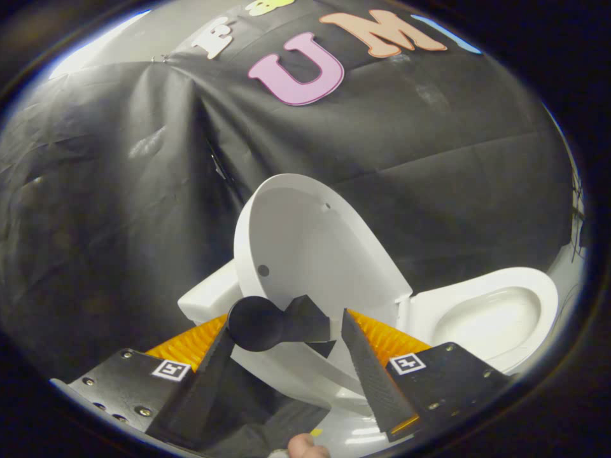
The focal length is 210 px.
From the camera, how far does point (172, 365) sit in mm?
62

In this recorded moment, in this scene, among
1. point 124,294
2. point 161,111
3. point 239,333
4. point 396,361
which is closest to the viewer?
point 396,361

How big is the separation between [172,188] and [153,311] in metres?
0.486

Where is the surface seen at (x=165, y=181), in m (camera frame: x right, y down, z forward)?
(-0.461, -0.188, 0.566)

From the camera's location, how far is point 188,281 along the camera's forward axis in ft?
1.938

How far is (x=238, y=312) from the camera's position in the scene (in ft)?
0.415

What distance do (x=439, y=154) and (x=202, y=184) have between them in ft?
2.511

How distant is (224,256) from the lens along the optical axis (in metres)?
0.683

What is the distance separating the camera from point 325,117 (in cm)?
58.4

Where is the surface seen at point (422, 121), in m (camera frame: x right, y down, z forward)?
(0.342, -0.354, 0.455)

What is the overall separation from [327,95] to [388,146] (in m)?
0.271

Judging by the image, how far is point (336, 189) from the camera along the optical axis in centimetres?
69.1

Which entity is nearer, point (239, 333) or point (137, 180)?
point (239, 333)

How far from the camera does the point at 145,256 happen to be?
0.522 metres

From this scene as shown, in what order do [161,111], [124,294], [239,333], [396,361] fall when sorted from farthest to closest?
[161,111] > [124,294] > [239,333] > [396,361]

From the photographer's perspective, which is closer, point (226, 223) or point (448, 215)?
point (448, 215)

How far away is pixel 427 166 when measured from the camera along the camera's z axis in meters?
0.511

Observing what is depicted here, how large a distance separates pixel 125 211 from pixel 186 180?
250mm

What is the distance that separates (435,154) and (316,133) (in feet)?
1.266

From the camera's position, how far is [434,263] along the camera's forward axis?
2.034 ft

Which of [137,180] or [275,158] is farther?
[275,158]

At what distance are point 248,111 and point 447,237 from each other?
87.5cm

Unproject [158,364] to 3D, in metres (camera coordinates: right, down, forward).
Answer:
(-0.068, 0.073, 0.059)
